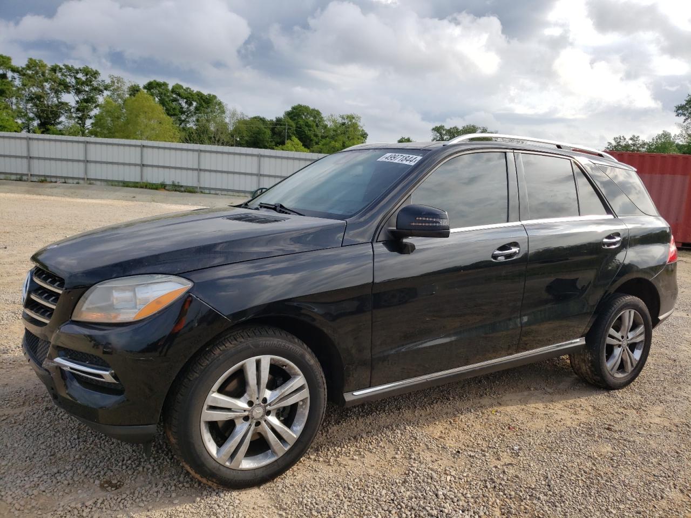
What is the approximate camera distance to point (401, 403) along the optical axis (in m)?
3.72

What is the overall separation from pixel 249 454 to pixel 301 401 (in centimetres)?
36

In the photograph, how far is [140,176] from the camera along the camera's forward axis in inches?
1087

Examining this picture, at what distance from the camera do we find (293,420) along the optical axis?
8.86 ft

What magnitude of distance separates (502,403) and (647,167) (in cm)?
1339

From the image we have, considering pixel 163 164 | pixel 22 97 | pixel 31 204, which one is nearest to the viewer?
pixel 31 204

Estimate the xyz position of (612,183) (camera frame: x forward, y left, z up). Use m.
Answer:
(4.21, -2.08, 0.58)

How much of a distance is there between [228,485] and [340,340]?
0.86m

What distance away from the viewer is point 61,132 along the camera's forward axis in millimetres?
59781

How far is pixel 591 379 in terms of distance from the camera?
13.6 ft

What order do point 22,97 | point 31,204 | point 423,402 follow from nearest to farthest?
point 423,402
point 31,204
point 22,97

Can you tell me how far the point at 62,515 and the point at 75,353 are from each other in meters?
0.72

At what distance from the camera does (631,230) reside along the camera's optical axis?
160 inches

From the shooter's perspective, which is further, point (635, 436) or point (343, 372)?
point (635, 436)

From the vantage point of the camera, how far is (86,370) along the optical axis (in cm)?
231

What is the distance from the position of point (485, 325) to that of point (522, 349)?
1.57 feet

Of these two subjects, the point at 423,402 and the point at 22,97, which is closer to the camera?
the point at 423,402

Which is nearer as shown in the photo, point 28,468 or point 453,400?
point 28,468

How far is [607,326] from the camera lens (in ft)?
13.0

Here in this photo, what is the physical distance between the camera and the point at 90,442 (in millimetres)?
2982

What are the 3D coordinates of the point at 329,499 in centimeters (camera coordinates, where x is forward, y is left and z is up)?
(261, 8, -116)

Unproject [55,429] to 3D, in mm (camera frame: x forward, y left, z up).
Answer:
(3090, 1649, -973)

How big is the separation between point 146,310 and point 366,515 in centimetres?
136
